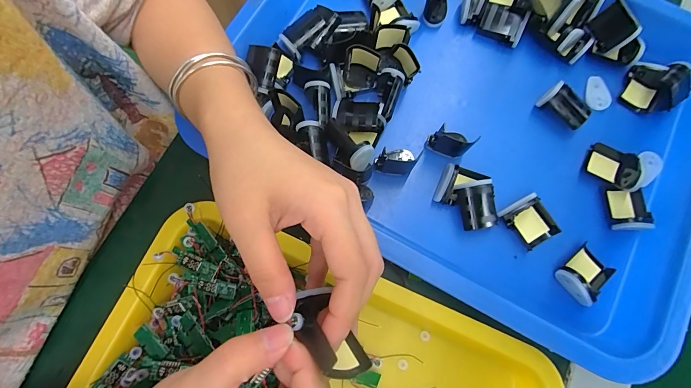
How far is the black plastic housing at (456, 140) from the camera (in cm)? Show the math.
Endpoints: (425, 145), (480, 137)
Real size ≈ 5.0 cm
Size in pixels = √((480 − 425)² + (145 − 137)²) = 56 px
Focal length ≈ 350 px
Depth = focal length × real size ÷ size in pixels = 350 × 5.0 ÷ 56 = 31.2 cm
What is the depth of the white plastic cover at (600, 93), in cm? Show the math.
Endpoints: (598, 76), (598, 111)
Real size ≈ 3.4 cm
Size in pixels = 111 − 76 = 35 px
Depth = focal length × real size ÷ size in pixels = 350 × 3.4 ÷ 35 = 34.0 cm
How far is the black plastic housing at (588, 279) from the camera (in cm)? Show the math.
Endpoints: (561, 265), (596, 300)
Real size ≈ 4.1 cm
Size in pixels = √((596 − 561)² + (300 − 265)²) = 49 px
Depth = focal length × real size ÷ size in pixels = 350 × 4.1 ÷ 49 = 29.3 cm
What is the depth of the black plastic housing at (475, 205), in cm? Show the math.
Endpoints: (472, 181), (481, 229)
Real size ≈ 4.2 cm
Size in pixels = √((481 − 472)² + (229 − 181)²) = 49 px
Depth = focal length × real size ÷ size in pixels = 350 × 4.2 ÷ 49 = 30.0 cm
